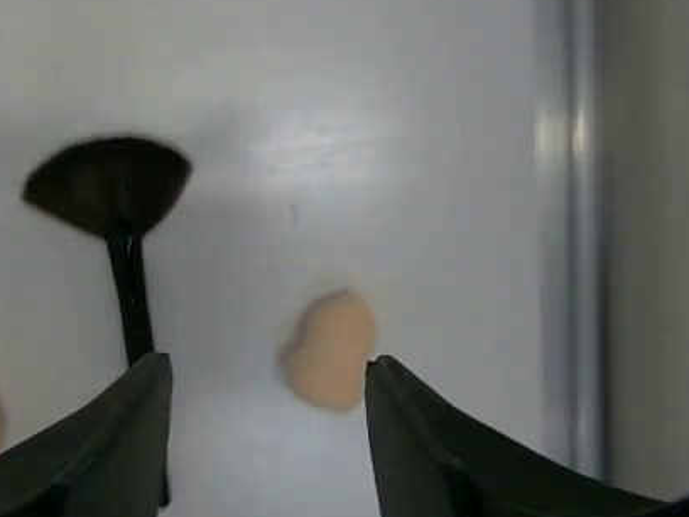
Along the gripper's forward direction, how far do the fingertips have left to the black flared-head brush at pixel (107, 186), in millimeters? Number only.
147
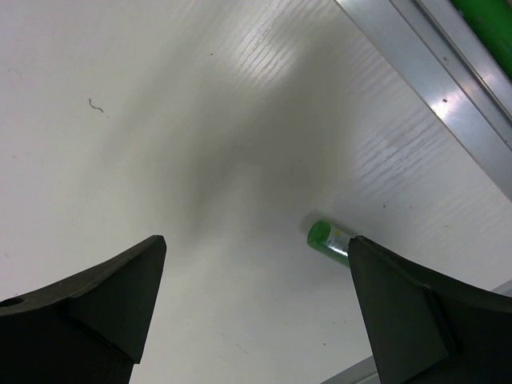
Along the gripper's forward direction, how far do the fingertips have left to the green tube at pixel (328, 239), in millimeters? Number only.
23
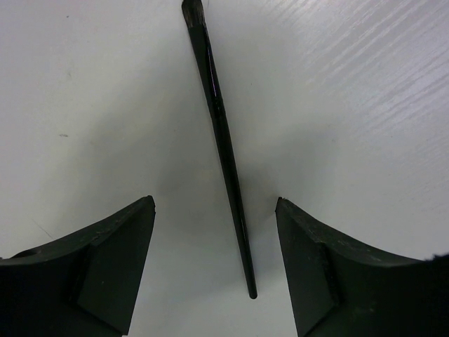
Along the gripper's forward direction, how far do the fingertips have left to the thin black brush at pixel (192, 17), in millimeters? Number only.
43
